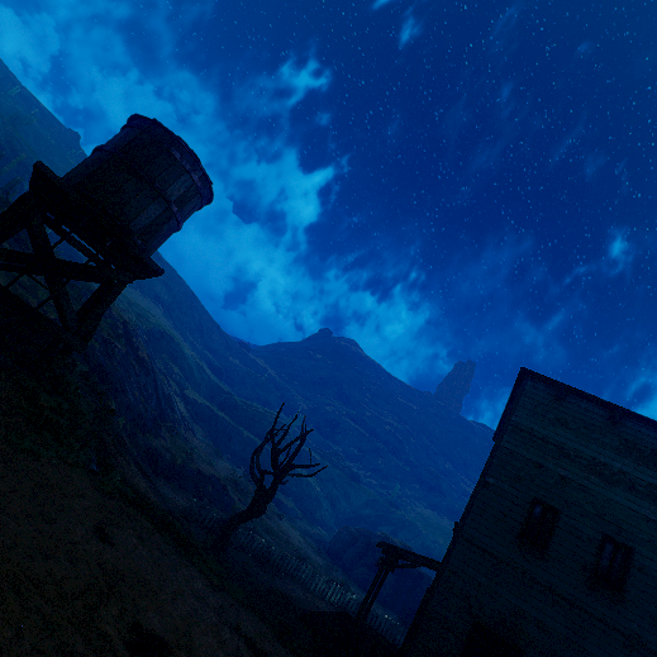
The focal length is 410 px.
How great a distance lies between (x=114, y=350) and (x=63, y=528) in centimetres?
2277

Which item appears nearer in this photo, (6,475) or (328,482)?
(6,475)

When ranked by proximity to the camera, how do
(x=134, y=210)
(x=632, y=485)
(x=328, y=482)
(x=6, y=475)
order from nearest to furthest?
(x=6, y=475) < (x=134, y=210) < (x=632, y=485) < (x=328, y=482)

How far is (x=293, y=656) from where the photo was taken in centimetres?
996

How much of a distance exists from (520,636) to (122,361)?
81.0 feet

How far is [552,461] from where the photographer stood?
12431 millimetres

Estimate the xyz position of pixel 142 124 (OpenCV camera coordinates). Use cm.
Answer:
(-440, -486, 1014)

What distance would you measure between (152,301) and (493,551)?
257ft

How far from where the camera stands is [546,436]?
12890 mm

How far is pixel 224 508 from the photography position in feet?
87.3

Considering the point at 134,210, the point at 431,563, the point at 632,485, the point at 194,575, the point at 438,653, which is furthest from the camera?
the point at 431,563

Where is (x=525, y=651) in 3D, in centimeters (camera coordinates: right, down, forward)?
(524, 854, 1018)

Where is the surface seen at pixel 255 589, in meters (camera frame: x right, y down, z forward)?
(-2.62, 9.53, 14.79)

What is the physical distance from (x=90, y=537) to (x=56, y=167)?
77.4 meters

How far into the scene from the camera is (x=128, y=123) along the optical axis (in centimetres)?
1029

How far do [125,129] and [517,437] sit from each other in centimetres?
1428

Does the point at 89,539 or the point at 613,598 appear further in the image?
the point at 613,598

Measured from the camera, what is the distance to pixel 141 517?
338 inches

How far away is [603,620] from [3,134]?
64307 mm

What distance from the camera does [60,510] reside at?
228 inches

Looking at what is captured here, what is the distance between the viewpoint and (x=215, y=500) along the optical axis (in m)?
26.3

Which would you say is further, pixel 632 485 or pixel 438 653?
pixel 632 485

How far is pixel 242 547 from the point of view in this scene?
19612 mm
